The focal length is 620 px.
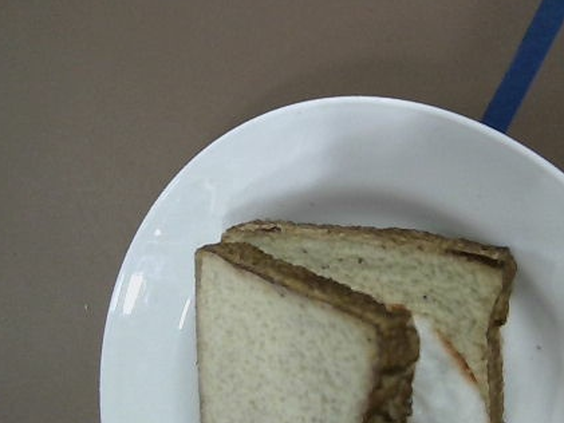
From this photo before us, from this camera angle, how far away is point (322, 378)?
0.175 m

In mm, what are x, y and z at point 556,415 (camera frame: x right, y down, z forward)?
(87, 65, 197)

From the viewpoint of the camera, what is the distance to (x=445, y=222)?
0.683ft

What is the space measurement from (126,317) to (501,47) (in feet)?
0.617

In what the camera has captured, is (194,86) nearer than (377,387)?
No

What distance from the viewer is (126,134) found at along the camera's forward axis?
1.030 ft

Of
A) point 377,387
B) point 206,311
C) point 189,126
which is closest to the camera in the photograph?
point 377,387

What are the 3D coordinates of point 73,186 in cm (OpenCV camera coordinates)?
(-11.1, -1.3, 33.5)

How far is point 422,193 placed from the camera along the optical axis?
209 mm

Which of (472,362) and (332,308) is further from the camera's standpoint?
(472,362)

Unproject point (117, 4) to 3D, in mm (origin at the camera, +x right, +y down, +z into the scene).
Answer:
(-85, -107, 319)

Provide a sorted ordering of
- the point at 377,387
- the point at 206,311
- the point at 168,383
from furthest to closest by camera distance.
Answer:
the point at 168,383 > the point at 206,311 > the point at 377,387

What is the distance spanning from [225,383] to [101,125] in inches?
6.41

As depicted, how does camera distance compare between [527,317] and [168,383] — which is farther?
[168,383]

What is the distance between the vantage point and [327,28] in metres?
0.252

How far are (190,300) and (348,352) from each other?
0.119 meters

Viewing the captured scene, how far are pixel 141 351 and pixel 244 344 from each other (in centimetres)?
8.0

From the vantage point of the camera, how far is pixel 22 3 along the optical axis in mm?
360

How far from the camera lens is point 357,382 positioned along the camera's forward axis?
6.35 inches

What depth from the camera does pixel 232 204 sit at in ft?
0.829

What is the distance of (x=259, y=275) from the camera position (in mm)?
202

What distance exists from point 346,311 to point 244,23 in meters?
0.160

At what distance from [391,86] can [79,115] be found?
0.585 ft
